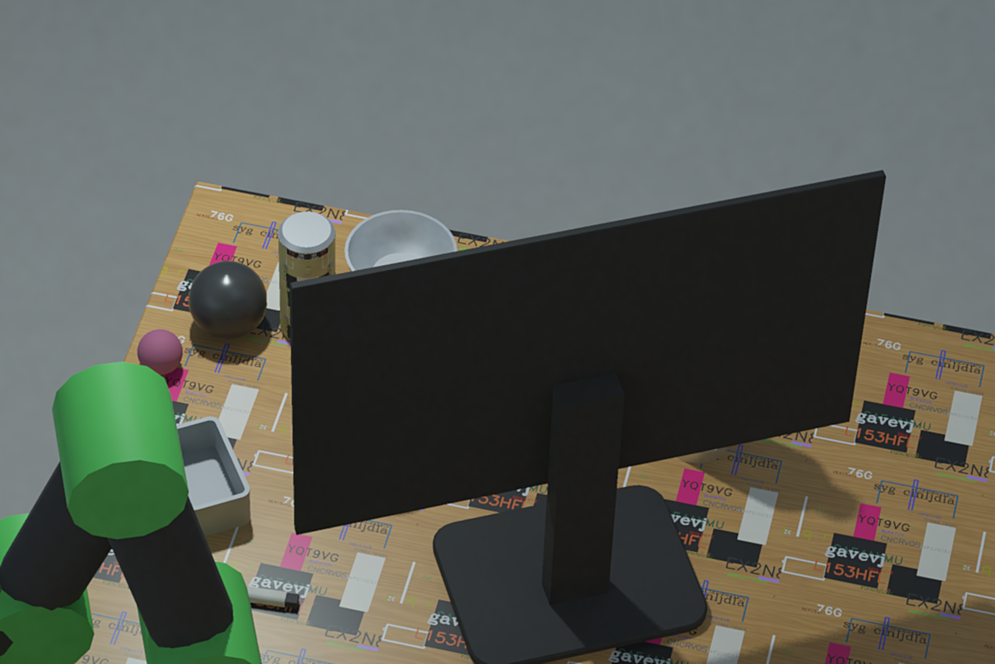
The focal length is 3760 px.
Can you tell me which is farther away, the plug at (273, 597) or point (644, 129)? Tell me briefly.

Point (644, 129) is further away.

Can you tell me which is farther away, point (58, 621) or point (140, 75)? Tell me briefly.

Point (140, 75) is further away.

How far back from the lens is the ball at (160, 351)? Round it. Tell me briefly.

Maybe 11 ft.

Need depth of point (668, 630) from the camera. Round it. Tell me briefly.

Looks like 11 ft.

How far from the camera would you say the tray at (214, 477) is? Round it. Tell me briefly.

That's 11 ft.

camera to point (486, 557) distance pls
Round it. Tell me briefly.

That's 11 ft.

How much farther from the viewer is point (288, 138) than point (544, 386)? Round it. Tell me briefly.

About 5 ft further away.

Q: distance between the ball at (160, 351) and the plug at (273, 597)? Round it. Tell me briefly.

approx 1 ft

